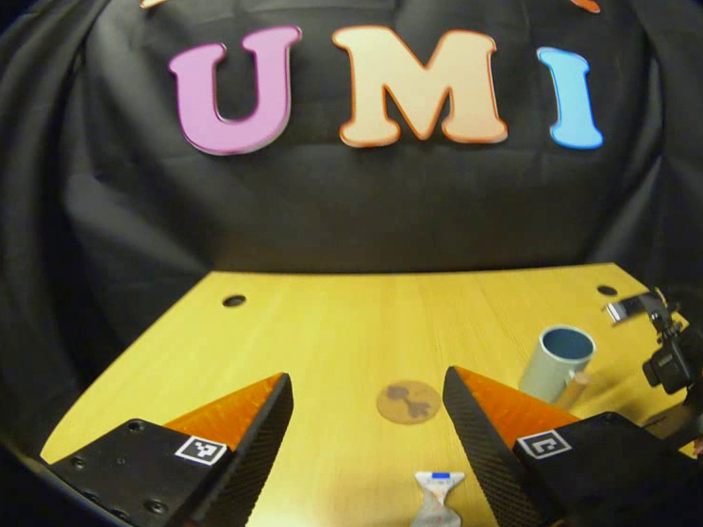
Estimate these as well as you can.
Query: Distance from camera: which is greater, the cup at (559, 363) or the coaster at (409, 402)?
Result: the coaster
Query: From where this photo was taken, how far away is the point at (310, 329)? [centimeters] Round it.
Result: roughly 51 centimeters
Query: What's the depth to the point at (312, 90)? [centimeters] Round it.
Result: roughly 49 centimeters
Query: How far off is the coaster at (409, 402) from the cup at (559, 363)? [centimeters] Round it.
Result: roughly 19 centimeters
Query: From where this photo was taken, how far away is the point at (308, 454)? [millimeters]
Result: roughly 275 millimeters
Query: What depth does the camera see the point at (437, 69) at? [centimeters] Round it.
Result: roughly 46 centimeters
